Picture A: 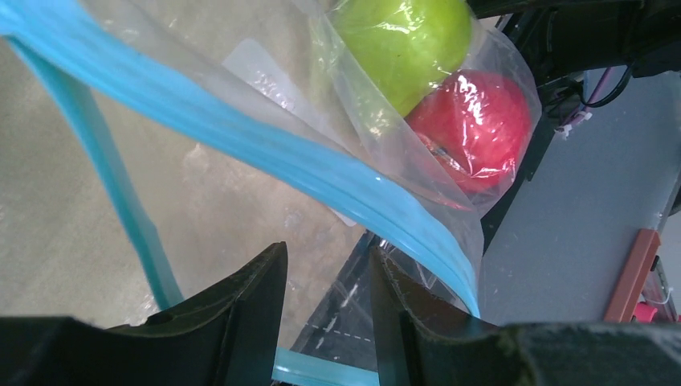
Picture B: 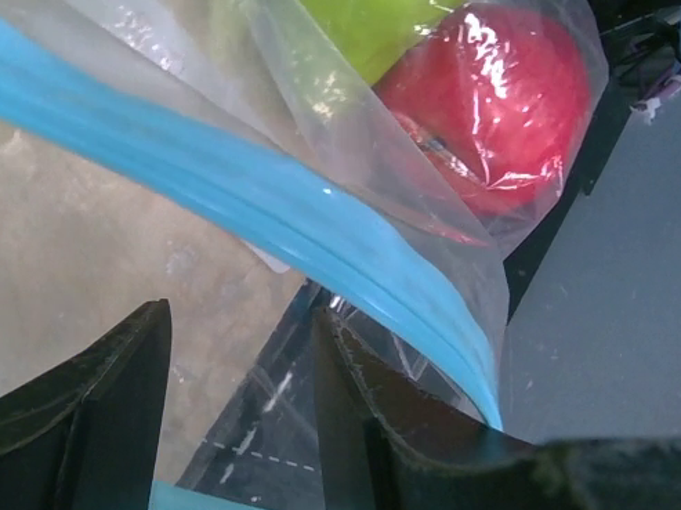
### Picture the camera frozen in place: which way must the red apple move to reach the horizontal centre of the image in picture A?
Left

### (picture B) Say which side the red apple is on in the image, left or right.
Right

